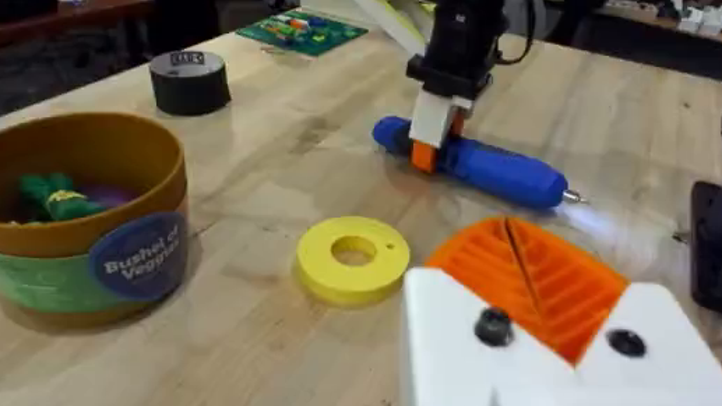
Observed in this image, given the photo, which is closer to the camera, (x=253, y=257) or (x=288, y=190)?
(x=253, y=257)

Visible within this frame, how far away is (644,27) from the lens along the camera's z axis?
1.799m

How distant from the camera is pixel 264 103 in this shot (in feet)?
2.087

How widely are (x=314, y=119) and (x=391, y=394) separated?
0.376 metres

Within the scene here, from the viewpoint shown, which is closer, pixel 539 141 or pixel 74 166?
pixel 74 166

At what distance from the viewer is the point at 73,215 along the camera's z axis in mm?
327

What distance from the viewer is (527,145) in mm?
589

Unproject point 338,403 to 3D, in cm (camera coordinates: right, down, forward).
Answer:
(-1.3, 12.2, 30.9)

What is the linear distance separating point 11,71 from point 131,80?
2.663 m

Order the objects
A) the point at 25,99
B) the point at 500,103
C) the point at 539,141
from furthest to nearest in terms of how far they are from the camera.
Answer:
the point at 25,99 → the point at 500,103 → the point at 539,141

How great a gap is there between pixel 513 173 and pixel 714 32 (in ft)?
5.360

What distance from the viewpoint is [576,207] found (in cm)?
49.3

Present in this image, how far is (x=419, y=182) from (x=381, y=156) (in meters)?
0.058

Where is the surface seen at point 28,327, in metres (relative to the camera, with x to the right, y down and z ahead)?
(-0.219, 0.082, 0.344)

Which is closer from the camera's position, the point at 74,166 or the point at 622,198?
the point at 74,166

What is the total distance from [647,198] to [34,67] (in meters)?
3.192

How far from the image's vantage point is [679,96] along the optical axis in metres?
0.737

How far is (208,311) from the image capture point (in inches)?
14.29

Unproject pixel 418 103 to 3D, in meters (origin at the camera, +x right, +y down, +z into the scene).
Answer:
(0.054, -0.092, 0.472)

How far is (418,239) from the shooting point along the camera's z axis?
440mm

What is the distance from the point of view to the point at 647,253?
44.1cm

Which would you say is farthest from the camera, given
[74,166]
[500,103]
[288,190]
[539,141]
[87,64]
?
[87,64]

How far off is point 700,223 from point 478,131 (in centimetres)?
25.4
